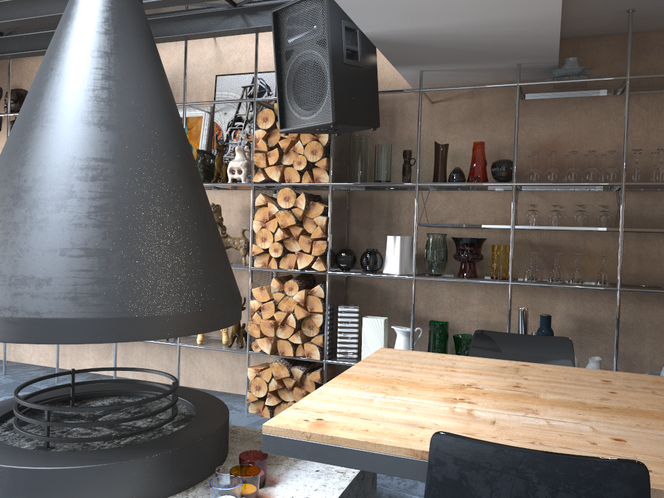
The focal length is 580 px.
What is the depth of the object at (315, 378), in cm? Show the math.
Opposite edges: (301, 387), (334, 364)
True size: about 27.2 cm
Size in the image = sqrt((334 - 301)^2 + (387 - 364)^2) = 40 px
Distance = focal length * true size / size in the image = 580 * 27.2 / 40 = 394.4 cm
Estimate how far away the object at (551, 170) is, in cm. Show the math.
Opposite edges: (553, 151), (552, 182)
True size: about 18.4 cm
Size in the image = sqrt((553 - 552)^2 + (182 - 151)^2) = 31 px
Distance = focal length * true size / size in the image = 580 * 18.4 / 31 = 344.3 cm
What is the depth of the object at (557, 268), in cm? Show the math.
Opposite edges: (555, 253), (558, 283)
True size: about 18.3 cm
Size in the image = sqrt((558 - 555)^2 + (283 - 253)^2) = 30 px
Distance = focal length * true size / size in the image = 580 * 18.3 / 30 = 353.8 cm
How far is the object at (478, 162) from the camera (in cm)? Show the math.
Opposite edges: (477, 141), (477, 182)
True size: about 24.7 cm
Size in the image = 182 - 141 = 41 px
Distance = focal length * true size / size in the image = 580 * 24.7 / 41 = 349.4 cm
